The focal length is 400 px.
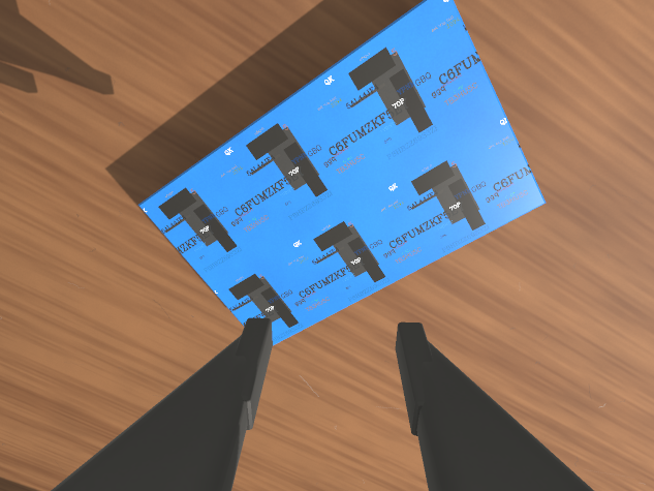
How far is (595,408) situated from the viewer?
0.26 m

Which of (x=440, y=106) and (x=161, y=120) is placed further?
(x=161, y=120)

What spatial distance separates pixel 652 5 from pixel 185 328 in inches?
11.37

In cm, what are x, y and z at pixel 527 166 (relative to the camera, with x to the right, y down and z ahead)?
(8.7, -3.4, 17.2)

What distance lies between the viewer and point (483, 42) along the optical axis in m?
0.18

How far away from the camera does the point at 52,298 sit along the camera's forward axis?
0.25m

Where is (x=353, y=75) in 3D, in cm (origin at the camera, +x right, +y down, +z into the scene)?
(1.1, -6.8, 16.0)

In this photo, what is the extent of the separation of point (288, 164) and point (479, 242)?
0.12 m

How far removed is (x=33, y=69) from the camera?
0.19m

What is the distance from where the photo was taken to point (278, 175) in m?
0.18

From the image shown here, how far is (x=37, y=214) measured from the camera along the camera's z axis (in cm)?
22.4

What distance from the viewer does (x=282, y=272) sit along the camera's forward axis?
0.20 metres

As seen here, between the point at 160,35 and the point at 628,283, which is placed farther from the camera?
the point at 628,283

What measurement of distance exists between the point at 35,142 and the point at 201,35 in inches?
4.18

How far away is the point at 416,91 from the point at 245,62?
3.25 inches

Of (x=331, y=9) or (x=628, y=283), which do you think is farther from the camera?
(x=628, y=283)

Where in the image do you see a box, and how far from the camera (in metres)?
(352,178), 0.177 metres

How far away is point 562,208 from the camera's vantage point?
0.21 meters
